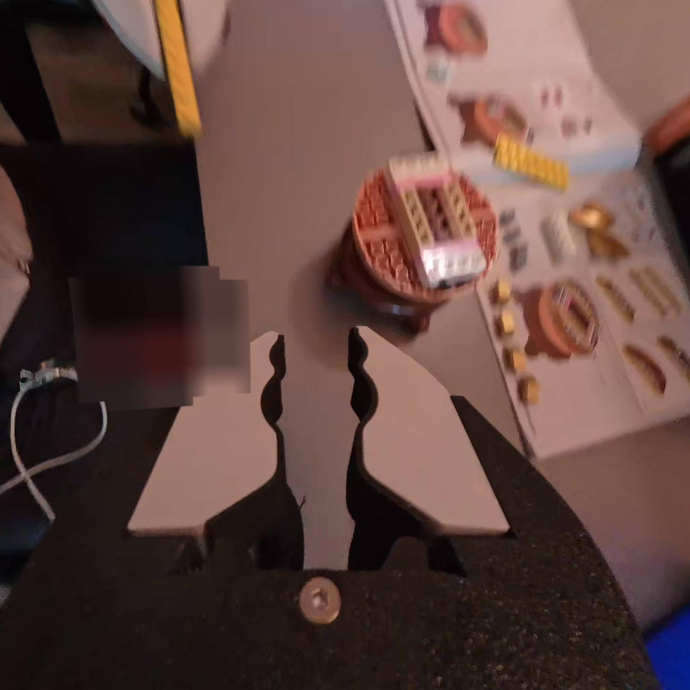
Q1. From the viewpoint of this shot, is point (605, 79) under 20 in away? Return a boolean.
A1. True

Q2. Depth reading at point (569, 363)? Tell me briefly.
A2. Maybe 9.9 in.

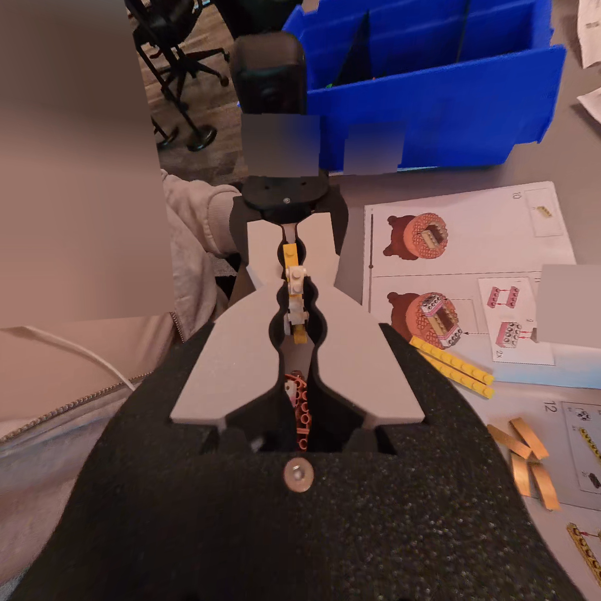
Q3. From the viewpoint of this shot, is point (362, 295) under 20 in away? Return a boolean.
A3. True

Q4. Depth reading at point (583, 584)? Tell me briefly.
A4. Maybe 5.9 in.

